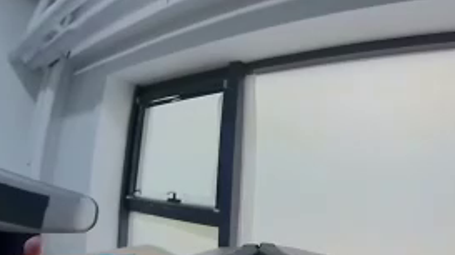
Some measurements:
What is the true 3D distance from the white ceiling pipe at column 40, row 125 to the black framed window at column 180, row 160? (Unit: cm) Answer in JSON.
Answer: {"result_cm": 130}
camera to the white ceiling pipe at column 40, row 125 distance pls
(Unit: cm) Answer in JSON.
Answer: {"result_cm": 168}
